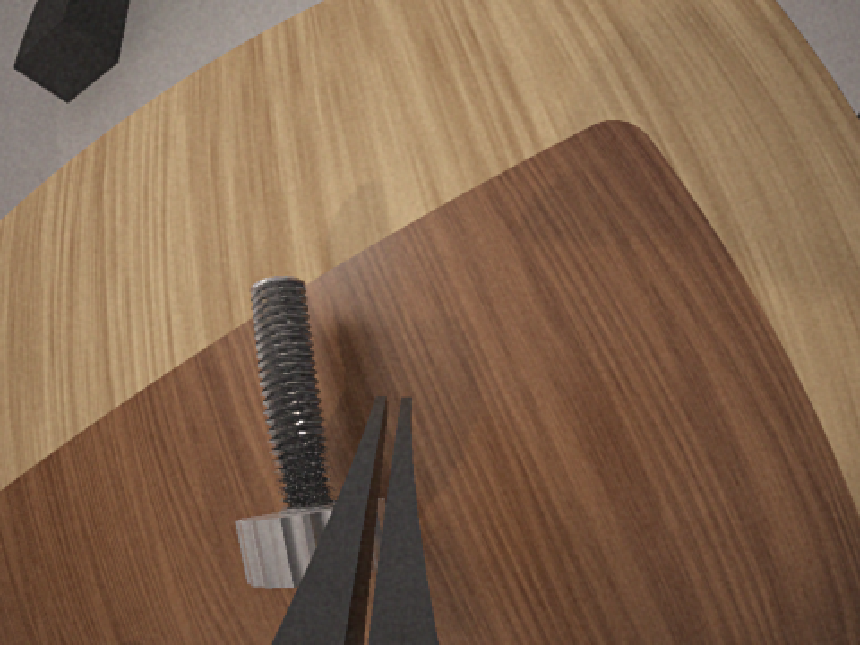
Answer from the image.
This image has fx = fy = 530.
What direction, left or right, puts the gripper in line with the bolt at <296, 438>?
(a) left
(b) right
a

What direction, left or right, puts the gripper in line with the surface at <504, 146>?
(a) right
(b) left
a

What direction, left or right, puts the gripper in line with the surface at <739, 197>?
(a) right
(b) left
a

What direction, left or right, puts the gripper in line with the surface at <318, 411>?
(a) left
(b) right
a

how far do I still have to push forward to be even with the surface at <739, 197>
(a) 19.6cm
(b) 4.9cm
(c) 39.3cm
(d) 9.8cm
b

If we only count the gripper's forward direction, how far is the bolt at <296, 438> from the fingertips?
0.8cm

